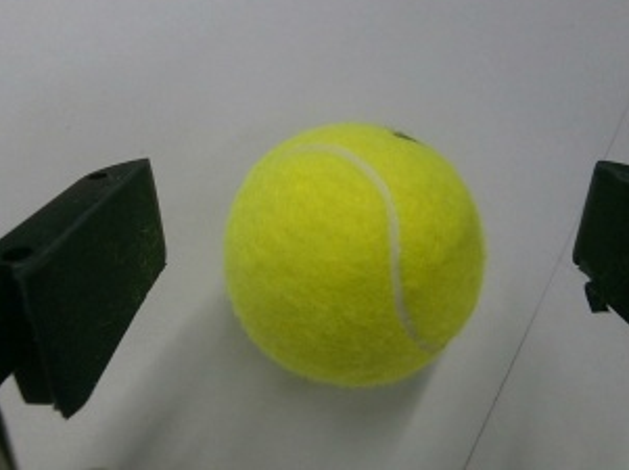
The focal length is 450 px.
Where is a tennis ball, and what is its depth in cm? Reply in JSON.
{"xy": [354, 249], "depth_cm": 8.7}
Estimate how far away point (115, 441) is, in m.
0.116
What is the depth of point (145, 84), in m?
0.170
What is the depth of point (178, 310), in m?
0.135
